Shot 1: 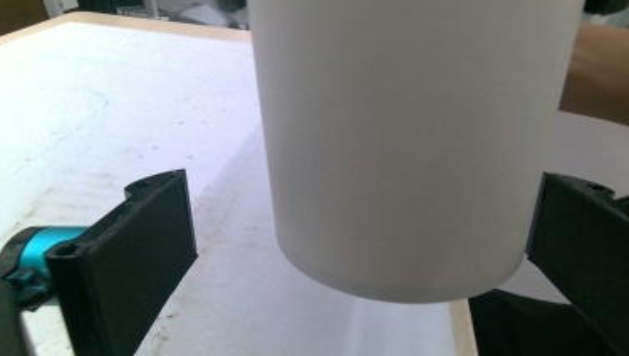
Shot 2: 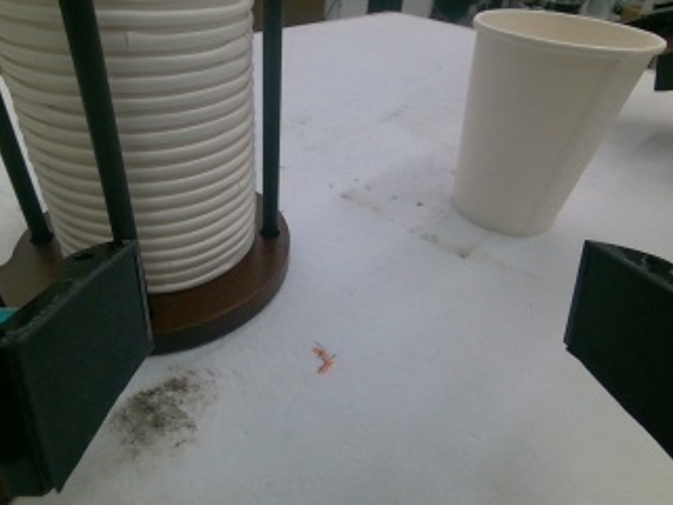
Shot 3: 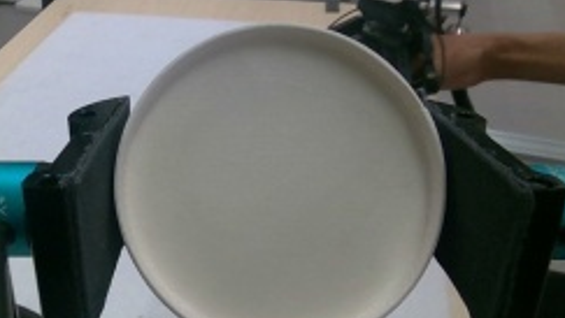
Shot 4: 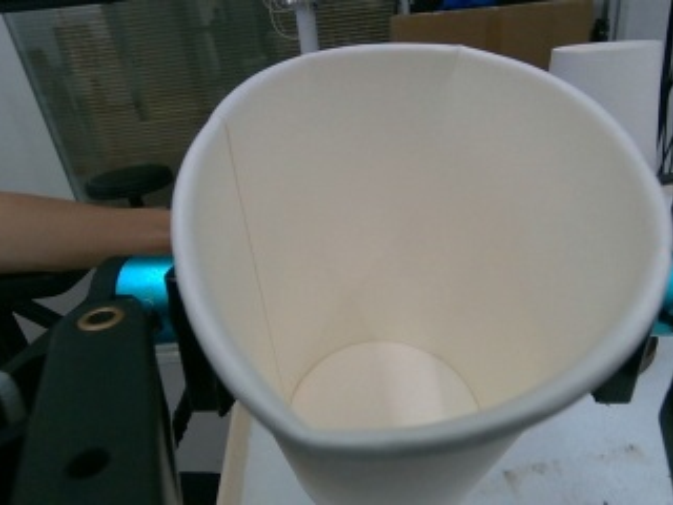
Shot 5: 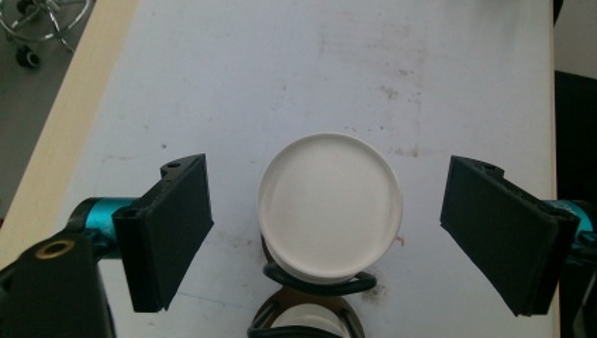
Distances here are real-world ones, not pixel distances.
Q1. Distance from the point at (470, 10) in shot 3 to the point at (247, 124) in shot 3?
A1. The Euclidean distance from the point at (247, 124) in shot 3 to the point at (470, 10) in shot 3 measures 223.6cm.

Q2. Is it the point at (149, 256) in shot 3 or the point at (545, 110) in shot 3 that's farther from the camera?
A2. Depth comparison of the point at (149, 256) in shot 3 and the point at (545, 110) in shot 3: the farther is the point at (545, 110) in shot 3.

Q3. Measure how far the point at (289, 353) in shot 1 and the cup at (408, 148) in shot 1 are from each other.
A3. The 3D distance between the point at (289, 353) in shot 1 and the cup at (408, 148) in shot 1 comes to 14.3cm.

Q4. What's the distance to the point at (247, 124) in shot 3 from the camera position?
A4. The distance between the lens and the point at (247, 124) in shot 3 is 8.5cm.

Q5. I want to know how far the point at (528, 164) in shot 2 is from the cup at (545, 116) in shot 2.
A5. In the real scene, the point at (528, 164) in shot 2 and the cup at (545, 116) in shot 2 are separated by 2.3cm, point to point.

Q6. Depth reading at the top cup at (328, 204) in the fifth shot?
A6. From where the picture was taken, the top cup at (328, 204) in the fifth shot is about 12.2cm away.

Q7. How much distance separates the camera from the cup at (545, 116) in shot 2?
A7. Measured from the camera, the cup at (545, 116) in shot 2 is 19.0cm away.

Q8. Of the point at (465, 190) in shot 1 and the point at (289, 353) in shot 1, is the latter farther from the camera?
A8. Yes.

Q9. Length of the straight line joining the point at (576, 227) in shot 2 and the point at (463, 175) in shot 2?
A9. The direct distance between the point at (576, 227) in shot 2 and the point at (463, 175) in shot 2 works out to 6.8cm.

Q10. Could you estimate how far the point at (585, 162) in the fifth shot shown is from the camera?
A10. The camera is separated from the point at (585, 162) in the fifth shot shown by 43.6cm.

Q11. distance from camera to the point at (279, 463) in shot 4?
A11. The estimated depth of the point at (279, 463) in shot 4 from the camera is 26.2cm.

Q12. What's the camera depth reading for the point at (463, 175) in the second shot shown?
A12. The z-distance from the camera to the point at (463, 175) in the second shot shown is 23.4cm.

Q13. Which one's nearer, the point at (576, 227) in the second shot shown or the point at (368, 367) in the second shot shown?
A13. Comparing the point at (576, 227) in the second shot shown and the point at (368, 367) in the second shot shown, the smaller distance from the camera belongs to the point at (368, 367) in the second shot shown.

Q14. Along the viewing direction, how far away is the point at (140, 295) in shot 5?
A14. The photo places the point at (140, 295) in shot 5 at a depth of 7.1cm.

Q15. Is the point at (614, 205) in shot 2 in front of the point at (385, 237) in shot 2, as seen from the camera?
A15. No.

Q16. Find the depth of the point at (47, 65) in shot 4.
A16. The distance from the camera to the point at (47, 65) in shot 4 is 199.1cm.

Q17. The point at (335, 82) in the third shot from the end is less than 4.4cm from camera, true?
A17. No.

